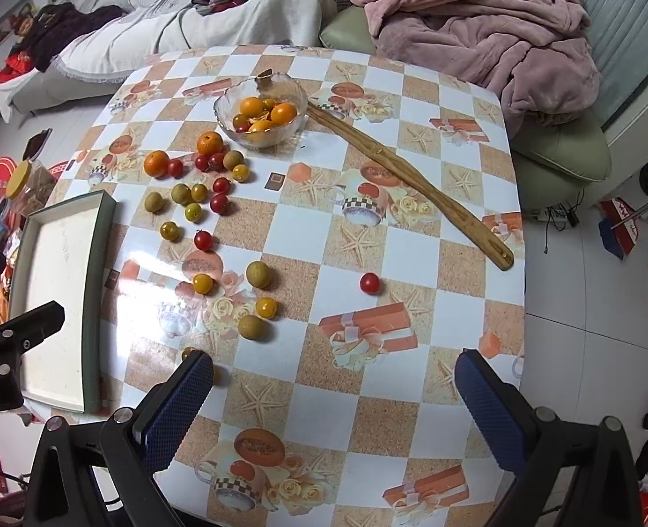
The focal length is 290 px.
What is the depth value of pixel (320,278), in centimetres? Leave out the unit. 30.7
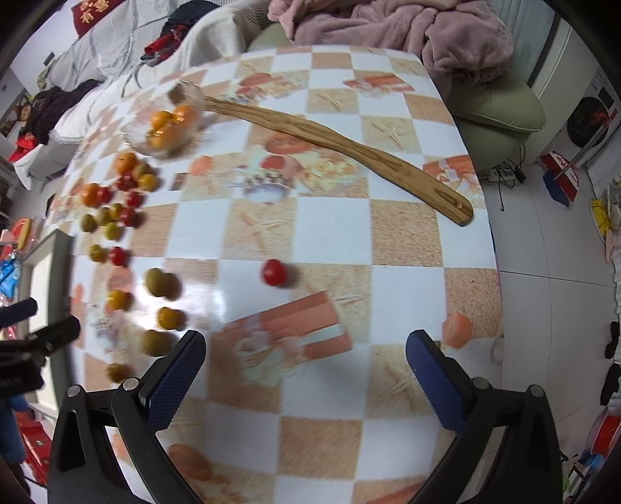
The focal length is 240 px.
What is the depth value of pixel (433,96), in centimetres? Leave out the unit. 24.4
